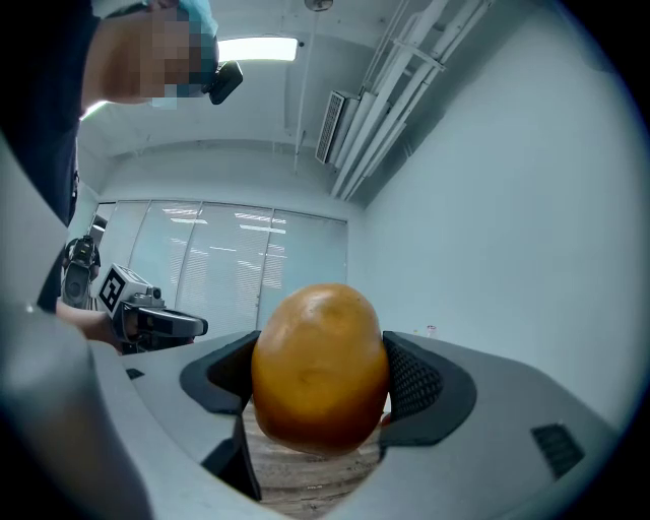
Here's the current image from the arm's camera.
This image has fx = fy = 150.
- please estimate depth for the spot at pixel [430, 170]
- The spot at pixel [430, 170] sits about 3.8 ft away.
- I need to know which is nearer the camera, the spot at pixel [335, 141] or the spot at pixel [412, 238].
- It looks like the spot at pixel [412, 238] is nearer.
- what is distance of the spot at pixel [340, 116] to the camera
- About 4.4 ft.
